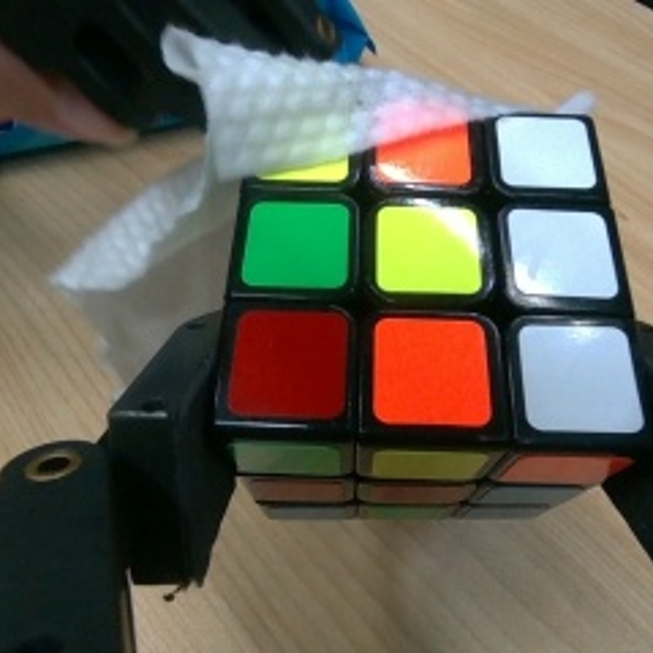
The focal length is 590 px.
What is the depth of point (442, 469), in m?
0.07
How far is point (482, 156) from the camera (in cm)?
8.2
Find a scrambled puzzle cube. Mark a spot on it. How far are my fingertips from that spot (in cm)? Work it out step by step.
Where the fingertips would meet: at (399, 360), depth ≈ 11.2 cm
Scrambled puzzle cube: at (431, 398), depth ≈ 6.6 cm
Ahead = object depth - fingertip depth = 6.6 - 11.2 = -4.6 cm
Right of the fingertips ≈ 0.0 cm
Down from the fingertips ≈ 0.1 cm
Distance = sqrt(ahead^2 + right^2 + down^2) = sqrt((-4.6)^2 + 0.0^2 + 0.1^2) = 4.6 cm
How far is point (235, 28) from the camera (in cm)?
10.9
